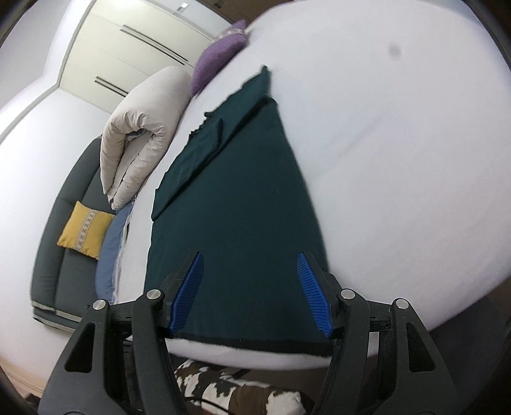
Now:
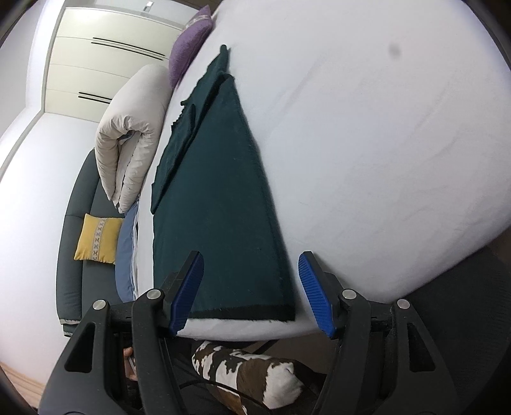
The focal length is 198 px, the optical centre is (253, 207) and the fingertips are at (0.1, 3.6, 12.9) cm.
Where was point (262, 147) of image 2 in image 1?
[312, 187]
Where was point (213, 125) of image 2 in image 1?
[248, 148]
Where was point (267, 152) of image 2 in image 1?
[319, 194]
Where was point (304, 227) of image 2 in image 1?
[360, 270]
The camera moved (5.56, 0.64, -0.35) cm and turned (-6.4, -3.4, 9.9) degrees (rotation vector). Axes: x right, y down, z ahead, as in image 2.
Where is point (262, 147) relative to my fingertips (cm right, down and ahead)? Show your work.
Same point in image 1: (312, 187)
Lens distortion: small
With the camera's turn undone = (312, 187) rotated by (6.4, 3.4, -9.9) degrees = (320, 152)
Shift in x = 320 − 262 = 58 px
Pixels from centre = 320 − 253 = 67 px
Depth = (focal length × move right − pixels from centre × move ahead) / shift = (198 × 5.56 − 67 × (-0.35)) / 58 = (1100.88 − (-23.45)) / 58 = 1124.33 / 58 = 19.4 cm
Right of the camera ≈ 0.9 cm
Down from the camera ≈ -6.0 cm
Offset = (right, down, depth) − fingertips = (0.9, -6.0, 19.4) − (0.1, 3.6, 12.9) = (0.8, -9.6, 6.5) cm
Between the fingers? no
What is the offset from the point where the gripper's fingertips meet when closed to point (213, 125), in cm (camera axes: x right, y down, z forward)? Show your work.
Same point in image 1: (248, 148)
Lens distortion: too large to triangulate
Estimated depth ≈ 29.9 cm
Right of the camera ≈ -6.5 cm
Down from the camera ≈ -13.5 cm
Offset = (right, down, depth) − fingertips = (-6.5, -13.5, 29.9) − (0.1, 3.6, 12.9) = (-6.6, -17.1, 17.0) cm
Between the fingers? no
